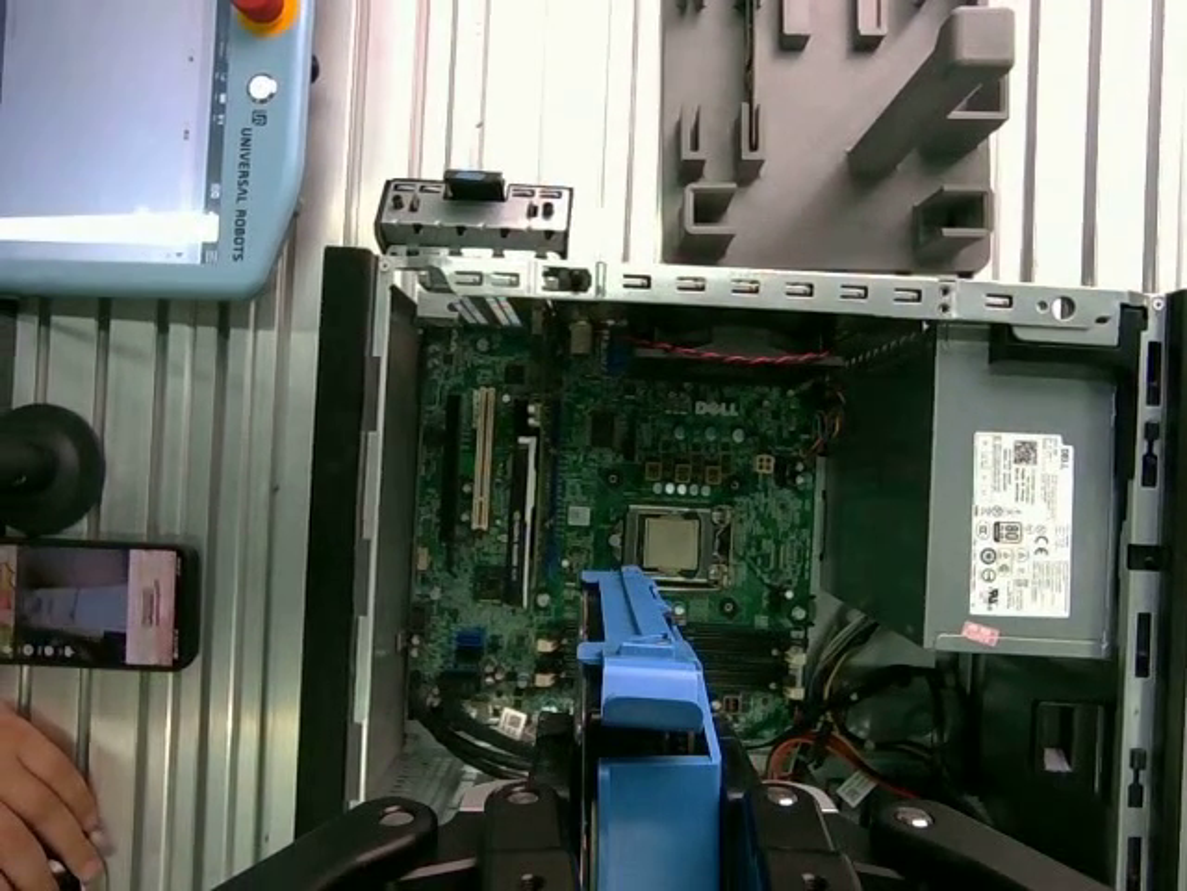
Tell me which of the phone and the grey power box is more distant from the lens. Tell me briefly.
That would be the phone.
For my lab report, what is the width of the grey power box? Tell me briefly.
roughly 15.6 cm
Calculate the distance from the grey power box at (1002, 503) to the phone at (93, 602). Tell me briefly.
Close to 51.6 cm.
